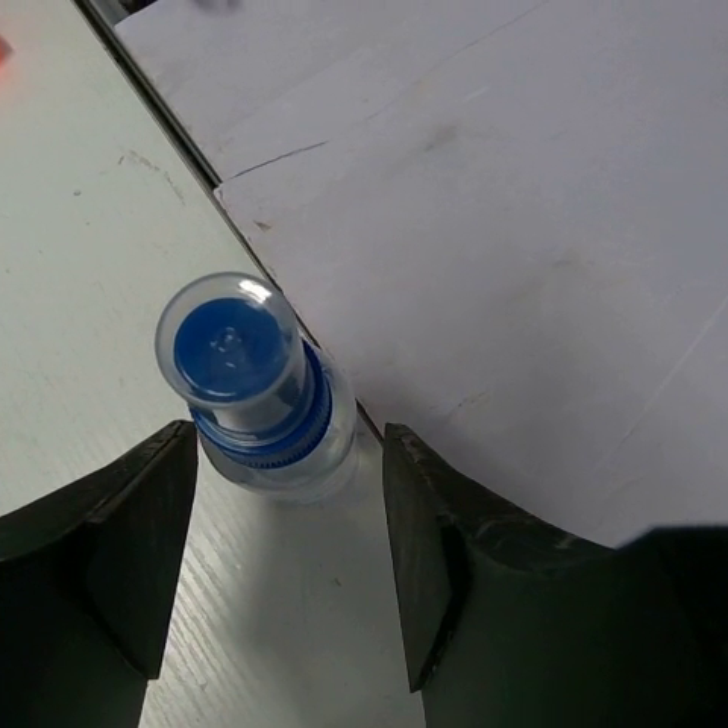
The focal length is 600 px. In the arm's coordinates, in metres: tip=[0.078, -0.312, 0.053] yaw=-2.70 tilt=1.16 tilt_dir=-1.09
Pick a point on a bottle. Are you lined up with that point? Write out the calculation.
Bottle: at (270, 402)
Spot straight below the gripper: (287, 436)
Gap right in the image: about 0.005 m (measured parallel to the ground, though from here the point appears left of the landing spot)
Gap up in the image: about -0.006 m (measured parallel to the ground, though from here the point appears above the landing spot)
Image right, in the arm's axes = (cos(yaw), sin(yaw)) = (cos(-2.70), sin(-2.70)) = (-0.904, -0.427)
Image up, in the arm's axes = (-sin(yaw), cos(yaw)) = (0.427, -0.904)
Move = gap right * image right + gap up * image up = 0.005 * (-0.904, -0.427) + (-0.006) * (0.427, -0.904) = (-0.007, 0.003) m
New position = tip + move = (0.078, -0.312) + (-0.007, 0.003) = (0.071, -0.309) m
Distance to move = sqrt((-0.007)^2 + 0.003^2) = 0.008 m
Lined up (within 0.02 m)? 0.008 < 0.02, so yes
